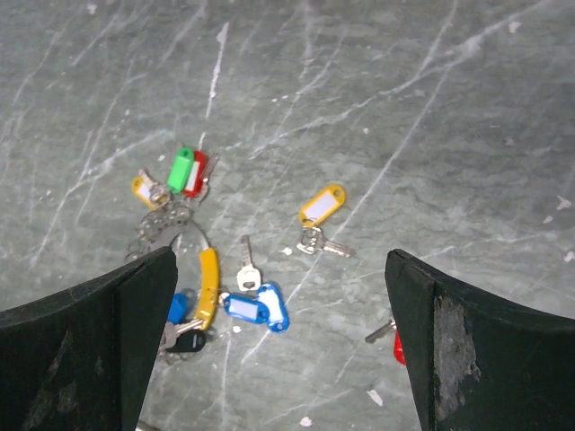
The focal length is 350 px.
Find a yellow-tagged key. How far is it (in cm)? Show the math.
Pixel: (326, 202)
Edge pixels: (302, 222), (343, 188)
Size in the image = √((343 − 302)² + (222 − 188)²) = 53 px
True size ≈ 4.8 cm
Depth = focal length × true size / size in the image = 350 × 4.8 / 53 = 31.7 cm
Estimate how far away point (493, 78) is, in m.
0.287
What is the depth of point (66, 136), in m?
0.415
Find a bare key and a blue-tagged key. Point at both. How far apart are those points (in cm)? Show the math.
Bare key: at (248, 277), depth ≈ 34.2 cm
Blue-tagged key: at (268, 292), depth ≈ 33.7 cm
Gap in the image plane ≈ 2.3 cm
Depth gap = 34.2 − 33.7 = 0.5 cm
Total distance = √(gap in the image plane² + depth gap²) = √(2.3² + 0.5²) = 2.4 cm
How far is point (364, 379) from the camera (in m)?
0.313
